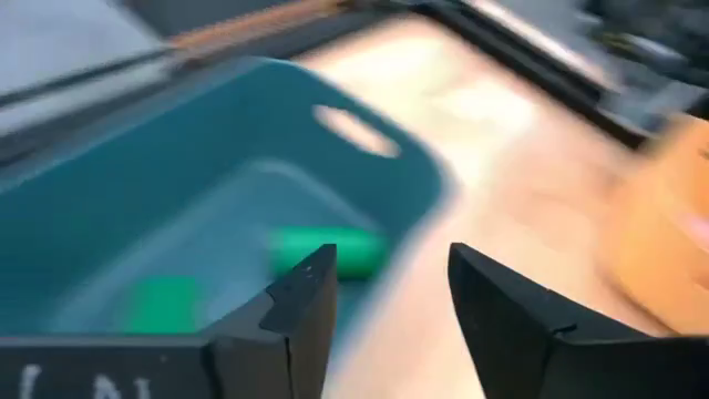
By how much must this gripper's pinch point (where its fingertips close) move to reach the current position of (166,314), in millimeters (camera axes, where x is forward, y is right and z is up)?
(67, -105, -36)

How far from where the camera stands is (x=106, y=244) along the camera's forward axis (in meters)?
0.179

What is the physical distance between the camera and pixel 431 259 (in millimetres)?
255

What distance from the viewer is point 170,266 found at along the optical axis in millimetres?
204

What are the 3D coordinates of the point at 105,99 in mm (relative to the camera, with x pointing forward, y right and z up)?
(257, -182, 75)

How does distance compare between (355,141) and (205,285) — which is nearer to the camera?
(205,285)

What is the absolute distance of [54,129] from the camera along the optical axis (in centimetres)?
22.5

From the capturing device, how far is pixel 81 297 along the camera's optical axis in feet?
0.583

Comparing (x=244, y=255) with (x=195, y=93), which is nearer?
(x=195, y=93)

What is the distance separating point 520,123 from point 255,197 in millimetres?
296

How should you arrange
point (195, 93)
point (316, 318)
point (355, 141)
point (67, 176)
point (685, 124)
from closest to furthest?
point (316, 318) < point (67, 176) < point (195, 93) < point (355, 141) < point (685, 124)

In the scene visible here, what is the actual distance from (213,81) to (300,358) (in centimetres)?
17.1

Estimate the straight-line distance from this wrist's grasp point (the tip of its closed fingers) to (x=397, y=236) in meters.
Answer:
0.129

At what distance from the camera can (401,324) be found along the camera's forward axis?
222mm

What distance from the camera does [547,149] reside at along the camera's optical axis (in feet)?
1.224

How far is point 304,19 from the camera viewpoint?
1.309 ft

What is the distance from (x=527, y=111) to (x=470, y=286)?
1.249ft

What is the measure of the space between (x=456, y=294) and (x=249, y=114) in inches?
7.00

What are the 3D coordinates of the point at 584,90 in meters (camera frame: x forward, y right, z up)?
(0.438, 0.280, 0.139)

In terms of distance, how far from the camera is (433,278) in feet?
0.811

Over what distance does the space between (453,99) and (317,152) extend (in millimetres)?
201

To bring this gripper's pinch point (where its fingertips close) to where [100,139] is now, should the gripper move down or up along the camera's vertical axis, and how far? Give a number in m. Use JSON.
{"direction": "up", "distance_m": 0.046}

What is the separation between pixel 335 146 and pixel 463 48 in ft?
1.008

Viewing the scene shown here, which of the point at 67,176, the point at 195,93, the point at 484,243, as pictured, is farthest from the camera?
the point at 484,243

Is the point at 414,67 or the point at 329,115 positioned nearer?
the point at 329,115

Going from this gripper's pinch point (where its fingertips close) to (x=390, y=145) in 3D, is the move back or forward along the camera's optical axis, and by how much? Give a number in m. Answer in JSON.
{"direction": "forward", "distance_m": 0.110}

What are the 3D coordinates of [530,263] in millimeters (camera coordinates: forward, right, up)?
(277, 134, -47)
